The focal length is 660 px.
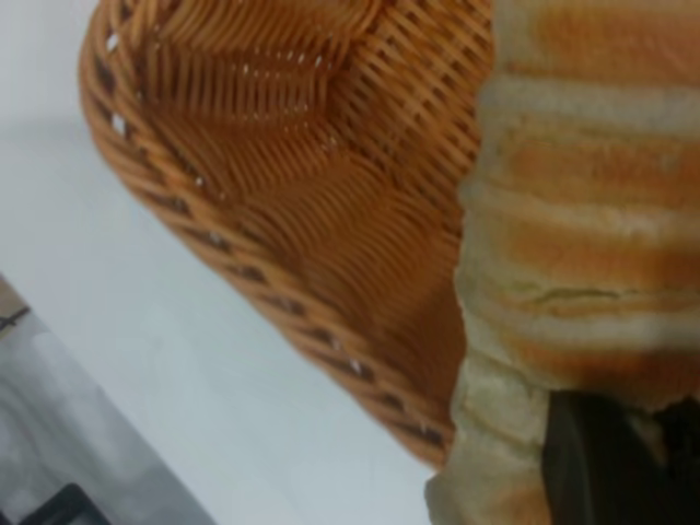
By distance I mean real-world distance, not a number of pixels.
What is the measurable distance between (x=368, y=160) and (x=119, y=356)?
142 millimetres

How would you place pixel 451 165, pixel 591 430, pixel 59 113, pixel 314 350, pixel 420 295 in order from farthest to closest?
1. pixel 59 113
2. pixel 451 165
3. pixel 420 295
4. pixel 314 350
5. pixel 591 430

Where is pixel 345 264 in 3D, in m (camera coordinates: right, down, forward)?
(0.000, -0.001, 0.195)

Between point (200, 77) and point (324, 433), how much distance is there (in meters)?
0.154

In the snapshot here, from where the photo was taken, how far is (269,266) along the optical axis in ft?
0.568

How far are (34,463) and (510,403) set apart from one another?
66.1cm

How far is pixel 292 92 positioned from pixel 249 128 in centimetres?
2.6

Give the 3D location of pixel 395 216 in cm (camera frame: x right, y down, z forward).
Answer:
(1.8, -1.8, 22.9)

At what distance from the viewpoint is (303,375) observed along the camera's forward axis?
27.6 cm

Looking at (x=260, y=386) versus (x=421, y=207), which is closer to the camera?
(x=421, y=207)

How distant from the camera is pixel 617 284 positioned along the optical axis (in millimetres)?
112

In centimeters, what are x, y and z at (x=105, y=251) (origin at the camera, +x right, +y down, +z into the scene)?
(-10.2, -0.7, 28.5)

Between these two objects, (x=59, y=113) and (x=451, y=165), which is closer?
(x=451, y=165)

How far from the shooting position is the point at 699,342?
0.112 metres

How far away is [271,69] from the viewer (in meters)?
0.215

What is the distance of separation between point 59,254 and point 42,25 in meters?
0.095

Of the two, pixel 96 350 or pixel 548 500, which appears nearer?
pixel 548 500

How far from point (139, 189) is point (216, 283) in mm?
106

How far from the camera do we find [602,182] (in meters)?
0.110

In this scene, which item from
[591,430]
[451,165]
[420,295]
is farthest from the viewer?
[451,165]

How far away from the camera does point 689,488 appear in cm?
10.8

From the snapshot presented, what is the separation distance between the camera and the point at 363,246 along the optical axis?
0.681 feet

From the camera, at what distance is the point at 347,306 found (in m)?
0.181
